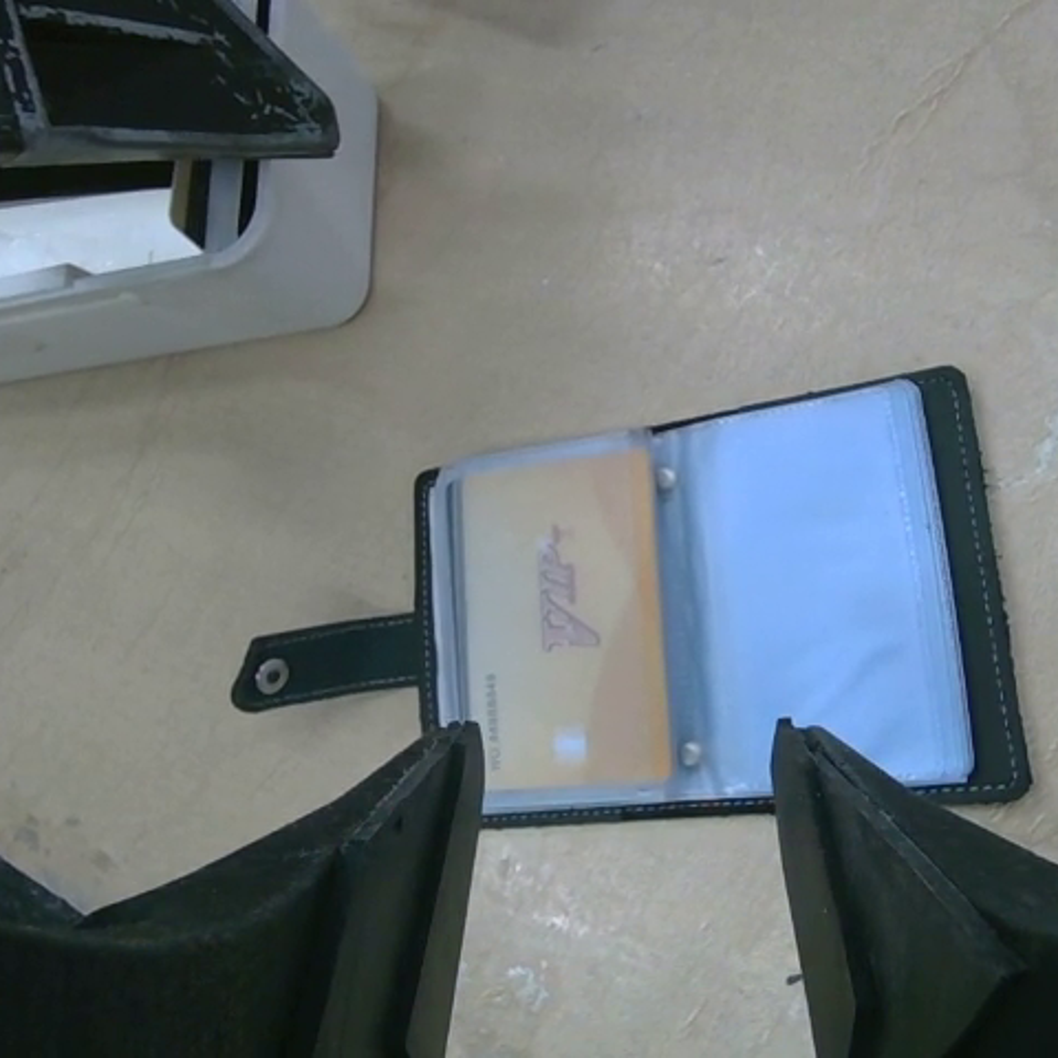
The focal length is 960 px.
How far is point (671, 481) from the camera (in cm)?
25.7
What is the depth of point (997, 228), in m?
0.244
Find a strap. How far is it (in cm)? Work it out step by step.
Location: (322, 662)
Endpoints: (239, 677), (419, 647)
Size in pixels = √((419 − 239)² + (677 − 647)²) = 182 px
True size ≈ 5.0 cm
Distance = focal length × true size ÷ size in pixels = 960 × 5.0 ÷ 182 = 26.4 cm
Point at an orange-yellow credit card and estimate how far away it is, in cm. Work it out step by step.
Location: (563, 594)
Endpoints: (550, 460), (571, 786)
Size in pixels = √((571 − 550)² + (786 − 460)²) = 327 px
True size ≈ 8.5 cm
Distance = focal length × true size ÷ size in pixels = 960 × 8.5 ÷ 327 = 25.0 cm
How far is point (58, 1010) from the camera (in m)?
0.045
